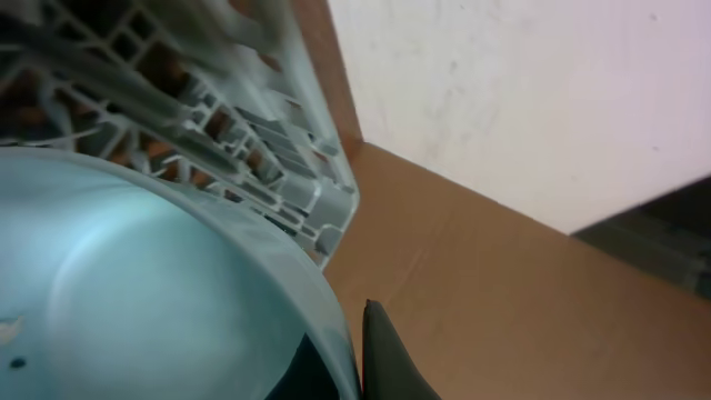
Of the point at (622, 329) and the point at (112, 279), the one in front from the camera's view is the point at (112, 279).
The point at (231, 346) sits 13 centimetres from the camera.
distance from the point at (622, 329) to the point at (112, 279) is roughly 59 centimetres
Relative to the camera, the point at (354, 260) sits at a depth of 56 centimetres.
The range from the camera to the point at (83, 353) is 12 centimetres.
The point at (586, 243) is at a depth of 51 centimetres.
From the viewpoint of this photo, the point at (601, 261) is 51 centimetres away.
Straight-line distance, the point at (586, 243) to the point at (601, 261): 3 centimetres.
